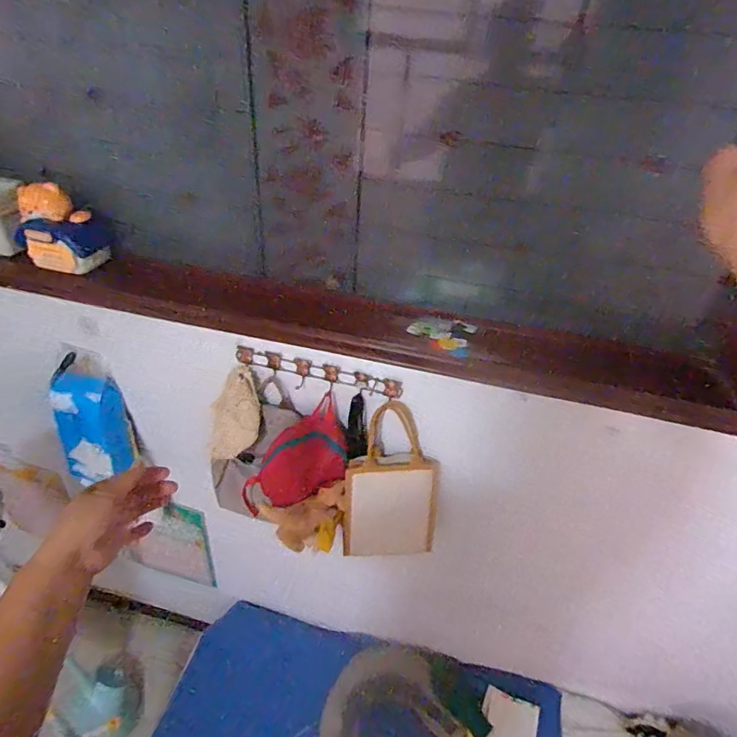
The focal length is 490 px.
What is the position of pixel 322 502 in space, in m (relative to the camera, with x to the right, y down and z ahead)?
(-0.117, 0.346, 1.252)

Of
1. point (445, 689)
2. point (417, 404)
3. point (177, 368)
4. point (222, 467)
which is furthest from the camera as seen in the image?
point (445, 689)

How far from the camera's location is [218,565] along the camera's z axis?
1.864m

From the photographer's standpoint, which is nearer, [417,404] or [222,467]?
[417,404]

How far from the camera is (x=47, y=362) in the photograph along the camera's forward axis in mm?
1326

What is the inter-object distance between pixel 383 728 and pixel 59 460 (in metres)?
1.397

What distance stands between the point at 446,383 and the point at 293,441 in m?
0.431

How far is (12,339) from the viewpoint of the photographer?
1.218 meters

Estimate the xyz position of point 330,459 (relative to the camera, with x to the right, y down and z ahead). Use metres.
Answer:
(-0.100, 0.238, 1.277)

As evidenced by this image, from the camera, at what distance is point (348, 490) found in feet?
4.189

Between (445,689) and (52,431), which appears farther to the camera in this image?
(445,689)

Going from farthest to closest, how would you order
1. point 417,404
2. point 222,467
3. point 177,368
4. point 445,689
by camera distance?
point 445,689 > point 177,368 > point 222,467 > point 417,404

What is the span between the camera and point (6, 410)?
4.456 feet

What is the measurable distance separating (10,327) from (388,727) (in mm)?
1706

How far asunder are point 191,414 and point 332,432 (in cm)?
76.2

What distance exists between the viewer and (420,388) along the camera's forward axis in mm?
1211

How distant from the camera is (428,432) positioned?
1268mm

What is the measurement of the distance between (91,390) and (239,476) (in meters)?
0.505

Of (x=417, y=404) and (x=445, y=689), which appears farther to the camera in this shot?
(x=445, y=689)

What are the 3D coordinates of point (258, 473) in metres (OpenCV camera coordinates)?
(-0.301, 0.287, 1.325)

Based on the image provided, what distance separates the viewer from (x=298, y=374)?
4.030ft

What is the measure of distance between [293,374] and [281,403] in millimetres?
91

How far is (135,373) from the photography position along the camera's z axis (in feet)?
4.811
